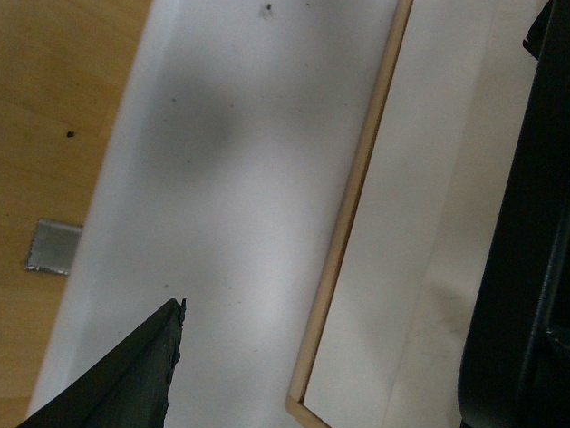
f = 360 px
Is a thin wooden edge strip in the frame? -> yes
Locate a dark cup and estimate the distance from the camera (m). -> This photo doesn't show any dark cup.
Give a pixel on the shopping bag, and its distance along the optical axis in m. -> I can't tell, because I don't see any shopping bag.
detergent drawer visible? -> no
